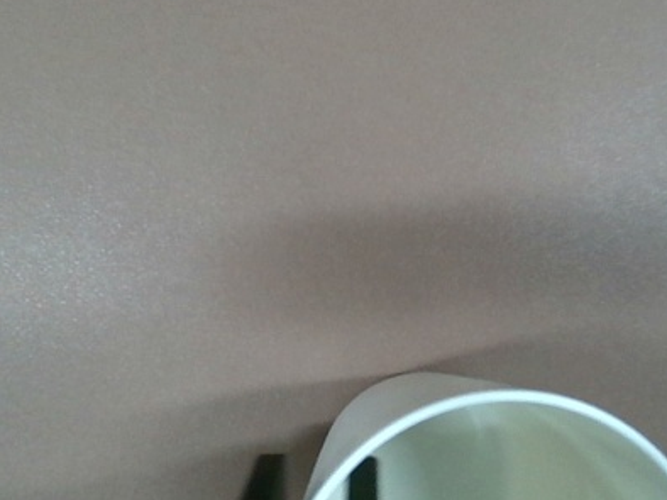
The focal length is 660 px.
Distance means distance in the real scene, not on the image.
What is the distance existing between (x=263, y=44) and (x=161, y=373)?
3.82 inches

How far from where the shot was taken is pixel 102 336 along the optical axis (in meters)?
0.18

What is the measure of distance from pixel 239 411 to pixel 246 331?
0.075 feet

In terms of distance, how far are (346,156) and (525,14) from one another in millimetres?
67

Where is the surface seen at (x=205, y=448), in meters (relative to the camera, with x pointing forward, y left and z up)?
(0.186, 0.036, -0.056)

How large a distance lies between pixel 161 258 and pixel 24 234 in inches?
1.51

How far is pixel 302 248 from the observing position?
187 millimetres

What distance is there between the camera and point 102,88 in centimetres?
18.6

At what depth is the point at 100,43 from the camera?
0.19 m

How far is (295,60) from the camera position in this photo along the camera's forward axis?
0.19 meters

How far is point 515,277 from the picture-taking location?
0.19 meters

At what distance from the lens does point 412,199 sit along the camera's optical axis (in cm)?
18.9

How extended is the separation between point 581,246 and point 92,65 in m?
0.15

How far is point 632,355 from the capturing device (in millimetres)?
190

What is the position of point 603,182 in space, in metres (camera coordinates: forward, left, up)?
(0.191, -0.080, 0.020)

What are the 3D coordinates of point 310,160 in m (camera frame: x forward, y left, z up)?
(0.188, 0.006, 0.025)

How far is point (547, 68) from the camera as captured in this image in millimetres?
191
